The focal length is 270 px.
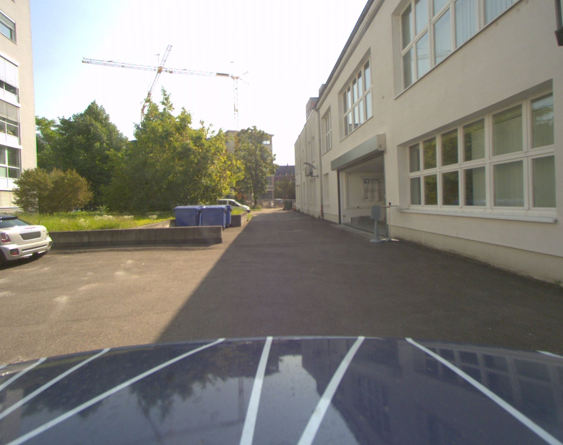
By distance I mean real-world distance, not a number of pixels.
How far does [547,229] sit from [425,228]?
9.92 ft

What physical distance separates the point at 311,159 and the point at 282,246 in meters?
15.7

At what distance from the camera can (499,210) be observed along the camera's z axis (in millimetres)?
5608

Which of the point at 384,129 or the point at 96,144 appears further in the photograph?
the point at 96,144

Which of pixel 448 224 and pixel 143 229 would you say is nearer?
pixel 448 224

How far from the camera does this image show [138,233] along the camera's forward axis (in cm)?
881

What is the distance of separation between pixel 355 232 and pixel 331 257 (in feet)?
19.8

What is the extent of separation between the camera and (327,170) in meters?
18.4

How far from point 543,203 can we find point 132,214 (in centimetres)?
1841

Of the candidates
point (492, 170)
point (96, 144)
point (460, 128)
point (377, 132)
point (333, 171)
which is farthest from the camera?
point (96, 144)

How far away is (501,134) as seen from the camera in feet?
18.7

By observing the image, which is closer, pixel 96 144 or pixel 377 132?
pixel 377 132

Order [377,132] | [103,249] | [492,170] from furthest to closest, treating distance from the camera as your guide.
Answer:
[377,132] > [103,249] > [492,170]

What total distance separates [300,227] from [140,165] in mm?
11003

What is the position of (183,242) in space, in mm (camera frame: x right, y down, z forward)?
(-3248, 652, 8878)

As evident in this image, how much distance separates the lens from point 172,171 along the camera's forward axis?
56.0 feet

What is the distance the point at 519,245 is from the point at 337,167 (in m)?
10.7

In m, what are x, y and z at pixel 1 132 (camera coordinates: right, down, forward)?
(-19.66, -6.29, 17.64)

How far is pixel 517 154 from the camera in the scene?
17.5 feet

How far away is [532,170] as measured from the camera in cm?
483

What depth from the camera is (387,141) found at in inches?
367

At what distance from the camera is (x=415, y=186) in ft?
29.4

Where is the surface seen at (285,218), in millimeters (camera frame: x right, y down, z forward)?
(292, -401, 24237)
